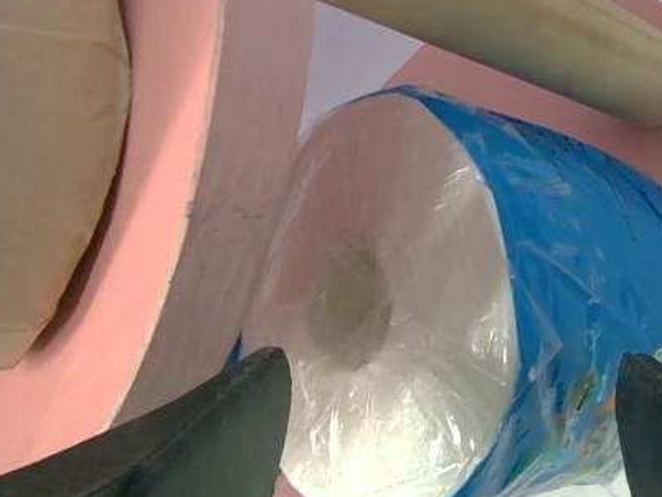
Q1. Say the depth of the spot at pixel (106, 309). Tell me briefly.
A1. Close to 13.5 cm.

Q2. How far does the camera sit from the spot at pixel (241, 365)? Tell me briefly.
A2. The depth is 13.1 cm.

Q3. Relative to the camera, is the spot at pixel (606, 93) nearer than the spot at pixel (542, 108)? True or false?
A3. True

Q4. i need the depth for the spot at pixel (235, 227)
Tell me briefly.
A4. It's about 11.7 cm away.

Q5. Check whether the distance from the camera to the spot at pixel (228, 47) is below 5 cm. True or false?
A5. False

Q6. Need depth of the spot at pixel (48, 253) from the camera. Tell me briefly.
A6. 13.4 cm.

